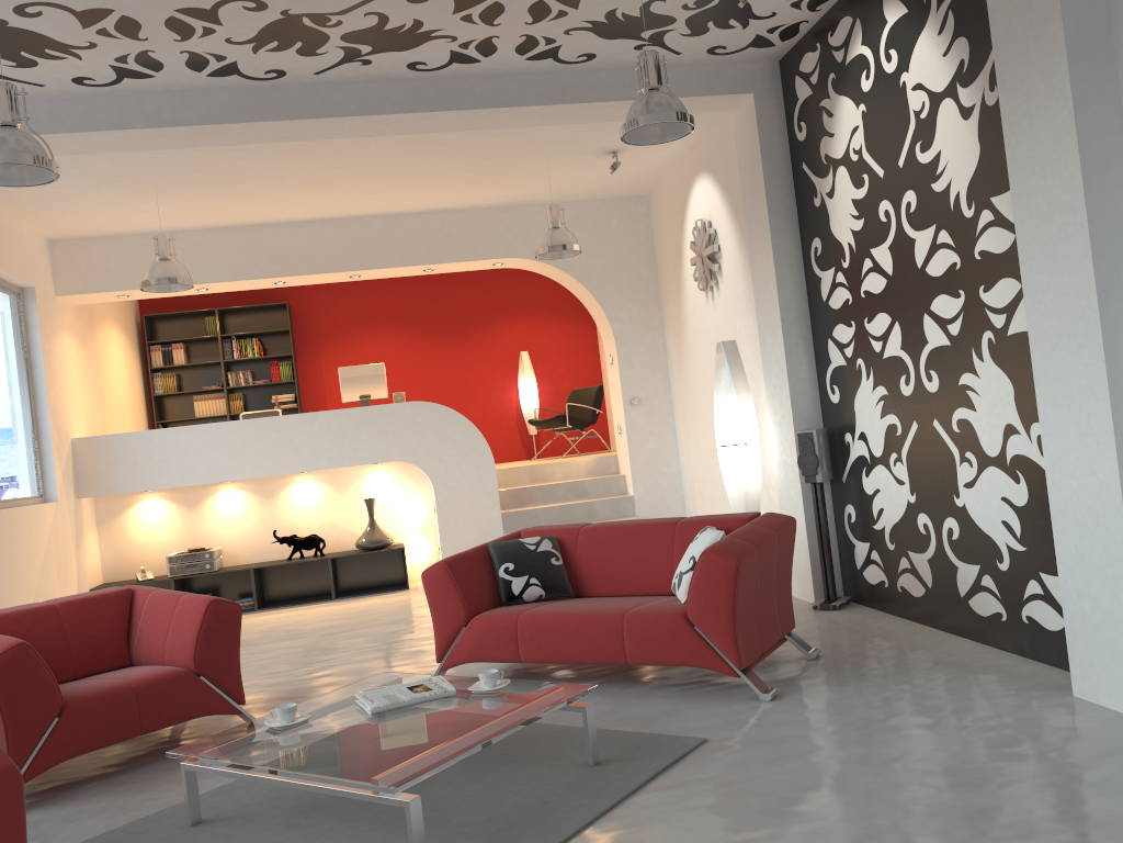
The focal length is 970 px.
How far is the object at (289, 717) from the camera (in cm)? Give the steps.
Opposite edges: (267, 726), (308, 715)
Physical size: about 16.3 cm
Apparent size = sqrt((308 - 267)^2 + (726 - 715)^2) = 42 px
Depth = focal length * physical size / apparent size = 970 * 16.3 / 42 = 376.5 cm
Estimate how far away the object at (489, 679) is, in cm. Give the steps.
Opposite edges: (468, 689), (510, 680)
Physical size: about 17.3 cm
Apparent size = sqrt((510 - 468)^2 + (689 - 680)^2) = 43 px
Depth = focal length * physical size / apparent size = 970 * 17.3 / 43 = 390.3 cm
